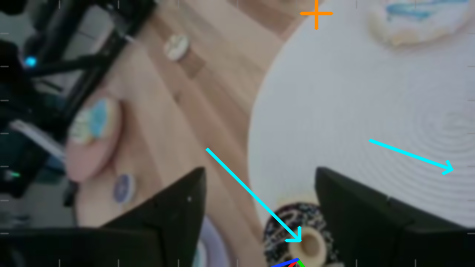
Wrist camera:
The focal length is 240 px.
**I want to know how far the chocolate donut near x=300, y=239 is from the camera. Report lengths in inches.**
approximately 7.9 inches

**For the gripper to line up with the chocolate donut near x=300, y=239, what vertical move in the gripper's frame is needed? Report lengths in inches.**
down 3.7 inches

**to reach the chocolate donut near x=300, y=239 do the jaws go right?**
yes

